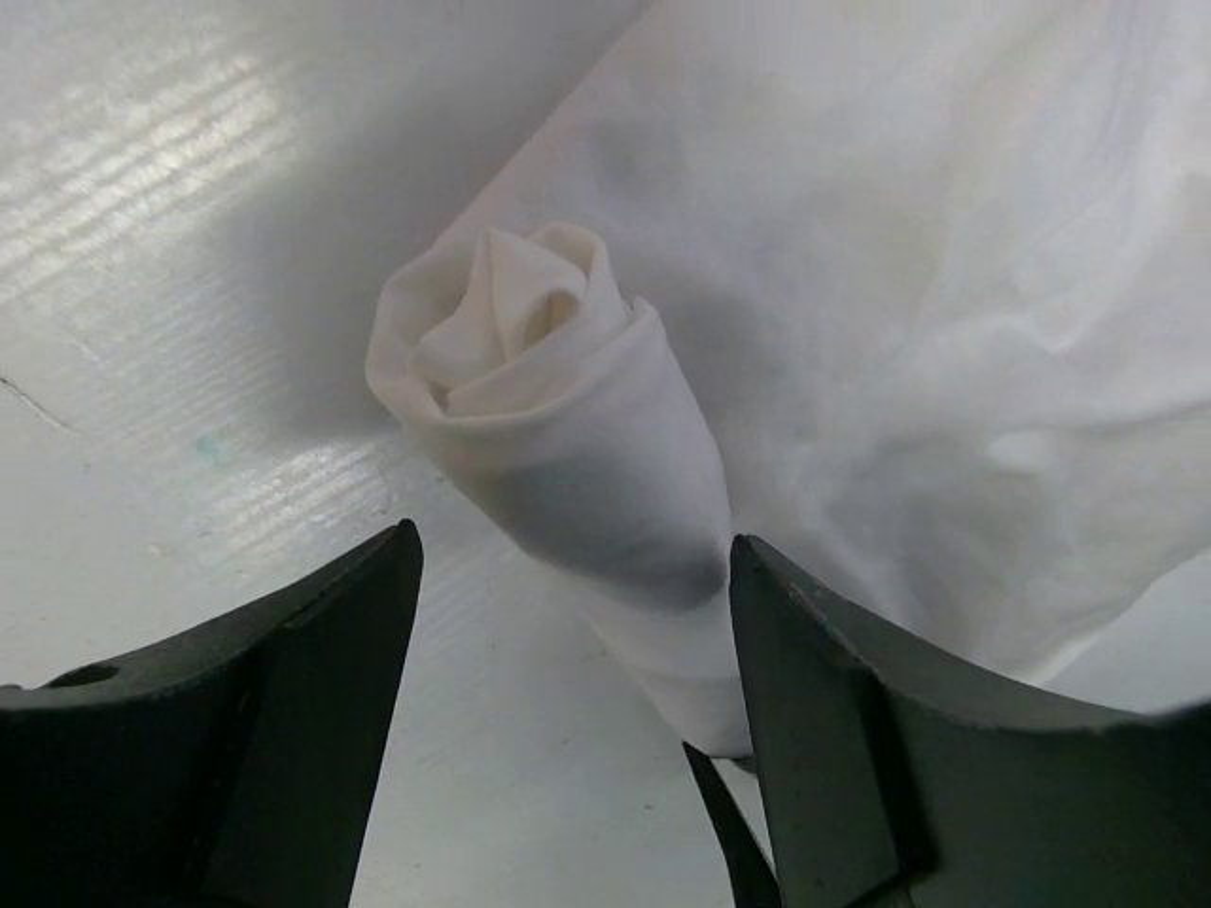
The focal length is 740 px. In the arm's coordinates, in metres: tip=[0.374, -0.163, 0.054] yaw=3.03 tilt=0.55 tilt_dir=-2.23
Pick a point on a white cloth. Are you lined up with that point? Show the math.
White cloth: pixel (540, 386)
Spot straight below the gripper: (567, 535)
Gap right in the picture ~ -0.006 m
Gap up in the picture ~ 0.035 m
Picture right, in the arm's axes = (cos(yaw), sin(yaw)) = (cos(3.03), sin(3.03)) = (-0.994, 0.111)
Picture up, in the arm's axes = (-sin(yaw), cos(yaw)) = (-0.111, -0.994)
Move = gap right * picture right + gap up * picture up = -0.006 * (-0.994, 0.111) + 0.035 * (-0.111, -0.994) = (0.002, -0.035) m
Goal = tip + move = (0.374, -0.163) + (0.002, -0.035) = (0.376, -0.198) m
Distance to move = sqrt(0.002**2 + (-0.035)**2) = 0.035 m
Lined up (within 0.02 m)? 0.035 >= 0.02, so no
